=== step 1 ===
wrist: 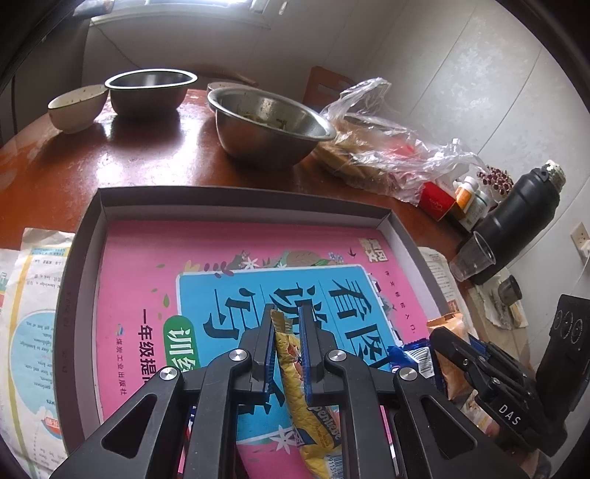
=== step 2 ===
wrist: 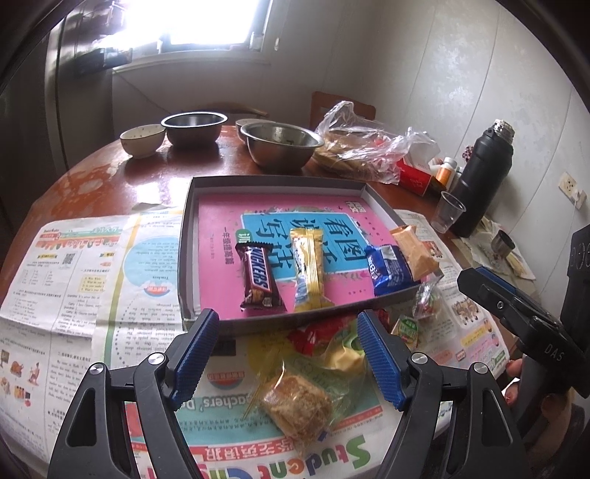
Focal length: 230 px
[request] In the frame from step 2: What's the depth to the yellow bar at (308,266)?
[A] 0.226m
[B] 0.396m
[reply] A
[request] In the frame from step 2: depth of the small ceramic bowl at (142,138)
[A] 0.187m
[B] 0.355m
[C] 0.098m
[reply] B
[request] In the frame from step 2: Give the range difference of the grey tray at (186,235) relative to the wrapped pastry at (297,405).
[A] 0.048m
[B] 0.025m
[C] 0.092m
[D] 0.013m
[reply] C
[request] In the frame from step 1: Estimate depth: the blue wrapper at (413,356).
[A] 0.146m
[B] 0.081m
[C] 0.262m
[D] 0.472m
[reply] A
